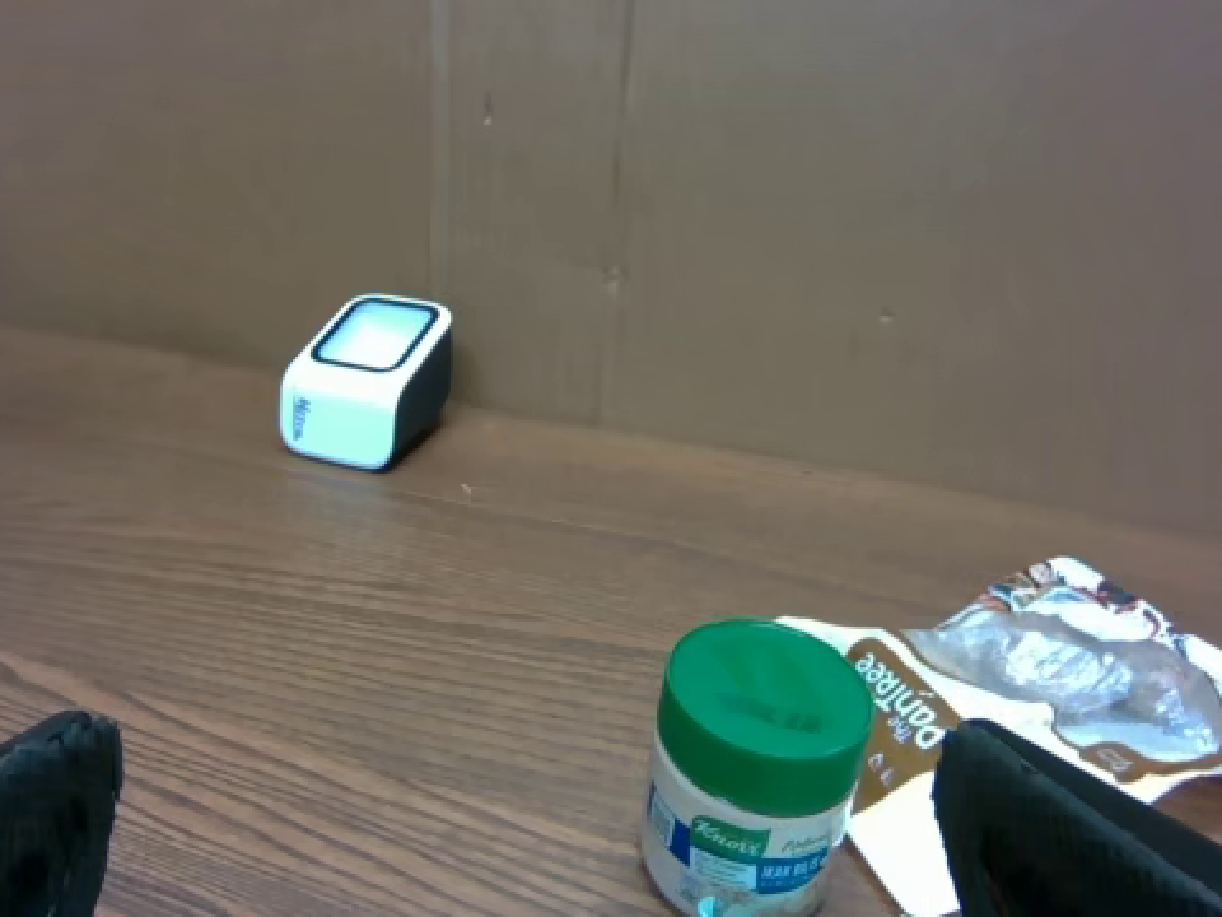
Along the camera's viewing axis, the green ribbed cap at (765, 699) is 257 millimetres out.
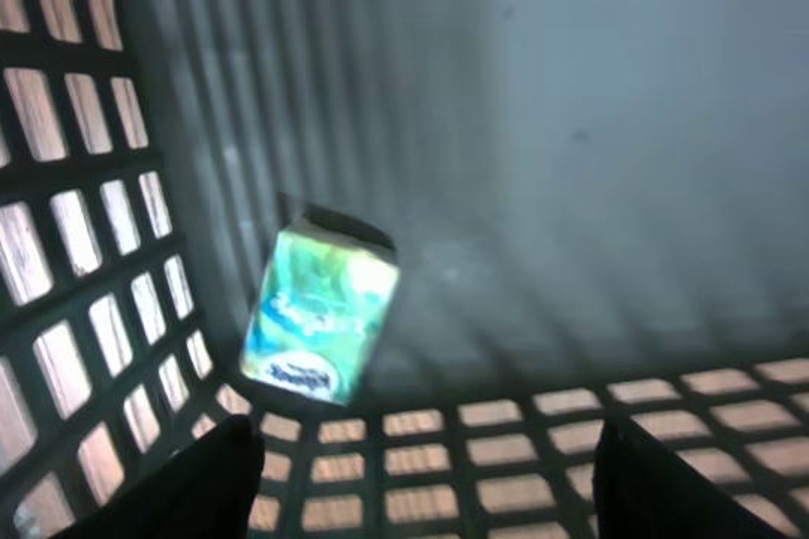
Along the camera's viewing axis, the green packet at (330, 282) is 205 millimetres out.
